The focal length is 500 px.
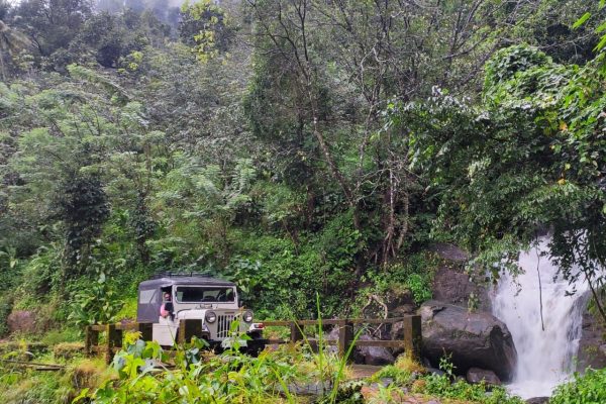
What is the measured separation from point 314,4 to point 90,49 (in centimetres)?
2174

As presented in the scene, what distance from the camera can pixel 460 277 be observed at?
46.5 ft

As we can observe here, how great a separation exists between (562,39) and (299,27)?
7.93 m

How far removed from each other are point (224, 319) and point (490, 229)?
4.84 m

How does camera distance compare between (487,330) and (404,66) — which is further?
(404,66)

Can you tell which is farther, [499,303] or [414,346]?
[499,303]

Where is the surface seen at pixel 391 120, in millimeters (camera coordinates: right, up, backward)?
(1344, 1237, -7586)

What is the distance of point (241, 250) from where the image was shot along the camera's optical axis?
1566 centimetres

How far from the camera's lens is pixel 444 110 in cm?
704

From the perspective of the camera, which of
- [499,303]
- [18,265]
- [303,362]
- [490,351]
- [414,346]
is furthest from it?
[18,265]

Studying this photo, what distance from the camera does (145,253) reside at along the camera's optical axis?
16000 mm

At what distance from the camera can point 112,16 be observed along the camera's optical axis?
115ft

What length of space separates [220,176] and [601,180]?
13.0m

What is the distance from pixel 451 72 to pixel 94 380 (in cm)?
1142

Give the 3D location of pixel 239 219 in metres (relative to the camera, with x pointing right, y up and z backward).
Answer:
(-2.20, -0.62, -17.41)

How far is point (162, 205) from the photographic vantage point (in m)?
17.3

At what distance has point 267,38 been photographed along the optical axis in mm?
14461

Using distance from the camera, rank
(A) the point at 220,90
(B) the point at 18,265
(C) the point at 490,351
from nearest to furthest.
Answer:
(C) the point at 490,351 < (B) the point at 18,265 < (A) the point at 220,90

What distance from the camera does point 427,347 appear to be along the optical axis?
1120 cm

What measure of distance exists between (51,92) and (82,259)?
28.1 ft

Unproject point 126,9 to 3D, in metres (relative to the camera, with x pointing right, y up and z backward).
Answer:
(-14.59, 15.92, -41.28)

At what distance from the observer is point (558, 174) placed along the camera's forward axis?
7035 millimetres
